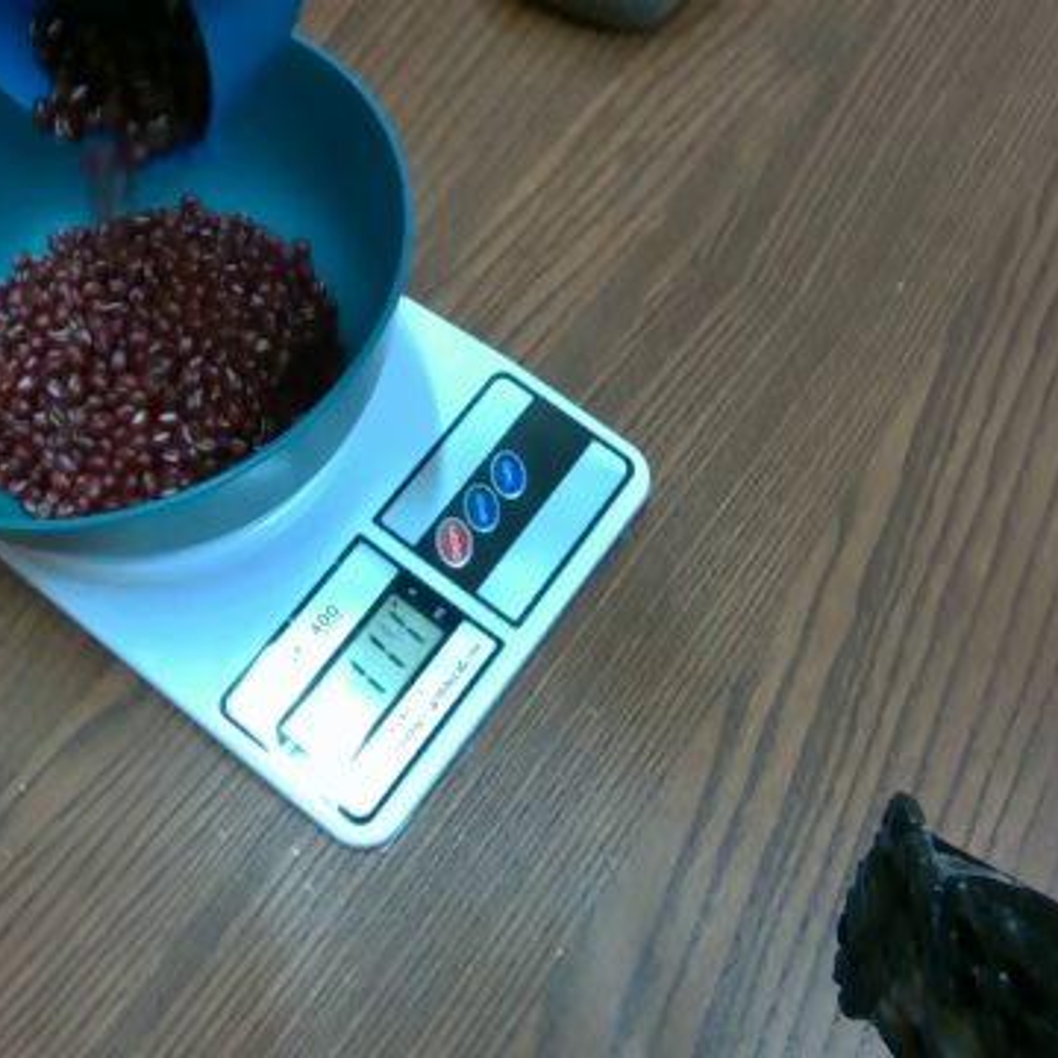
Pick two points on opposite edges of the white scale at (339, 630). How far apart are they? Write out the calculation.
Physical size ≈ 15.1 cm
Edges: (178, 705), (478, 342)
Size in pixels = sqrt((478 - 178)^2 + (705 - 342)^2) = 471 px
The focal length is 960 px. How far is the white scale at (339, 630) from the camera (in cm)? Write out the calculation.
Distance from the camera = focal length * physical size / size in pixels = 960 * 15.1 / 471 = 30.8 cm
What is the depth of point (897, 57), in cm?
38.9
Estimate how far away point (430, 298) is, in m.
0.355
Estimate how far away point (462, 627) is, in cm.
28.7
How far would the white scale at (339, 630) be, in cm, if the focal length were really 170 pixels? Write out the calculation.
Distance from the camera = focal length * physical size / size in pixels = 170 * 15.1 / 471 = 5.5 cm
